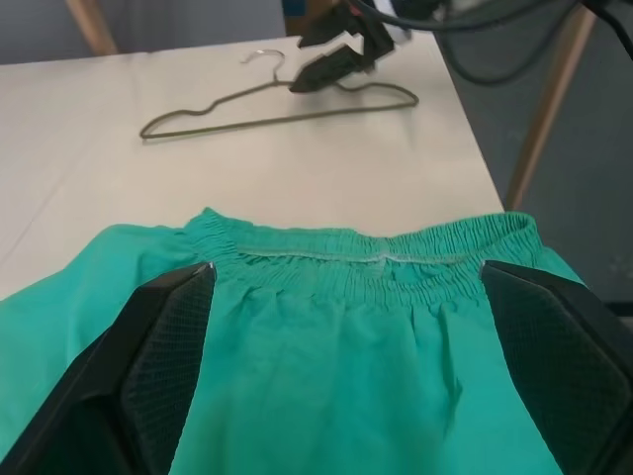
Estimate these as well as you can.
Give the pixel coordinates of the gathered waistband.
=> [376, 261]
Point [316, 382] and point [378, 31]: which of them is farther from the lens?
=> point [378, 31]
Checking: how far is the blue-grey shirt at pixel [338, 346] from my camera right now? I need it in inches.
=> I can't tell, because I don't see any blue-grey shirt.
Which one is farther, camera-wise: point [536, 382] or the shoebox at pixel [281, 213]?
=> No shoebox in view, so I can't say.
